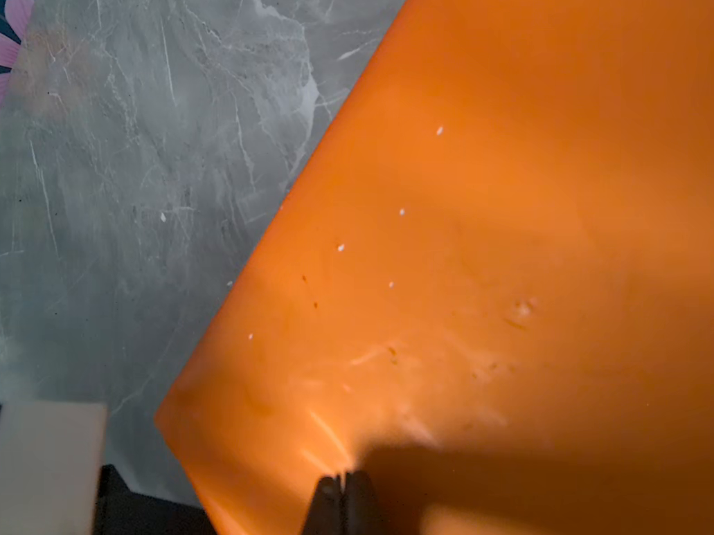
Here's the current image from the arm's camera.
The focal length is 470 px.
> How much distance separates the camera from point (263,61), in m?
0.238 m
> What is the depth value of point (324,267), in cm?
10.7 cm
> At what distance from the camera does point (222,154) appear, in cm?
24.7 cm
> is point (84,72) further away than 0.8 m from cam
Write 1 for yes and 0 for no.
0
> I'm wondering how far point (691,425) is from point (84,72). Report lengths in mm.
412 mm
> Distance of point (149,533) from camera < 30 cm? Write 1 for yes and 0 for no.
1
